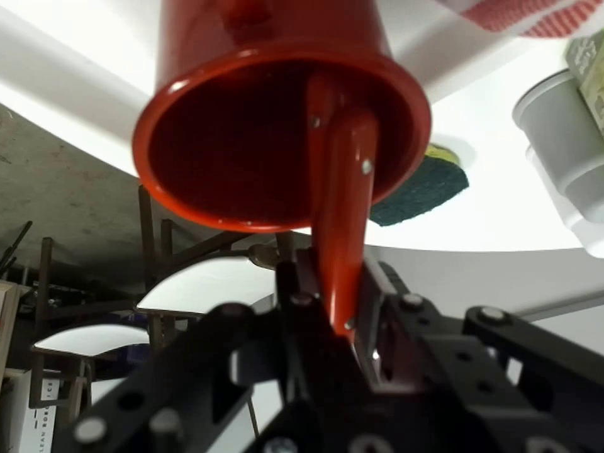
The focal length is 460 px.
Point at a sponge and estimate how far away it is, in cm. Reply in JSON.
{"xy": [419, 192], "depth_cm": 27.9}
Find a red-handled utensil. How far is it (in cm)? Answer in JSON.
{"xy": [347, 220], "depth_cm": 13.3}
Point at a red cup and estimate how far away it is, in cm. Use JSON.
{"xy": [194, 207], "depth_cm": 16.5}
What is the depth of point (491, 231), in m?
0.374
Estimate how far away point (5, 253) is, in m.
1.884
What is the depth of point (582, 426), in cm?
10.0
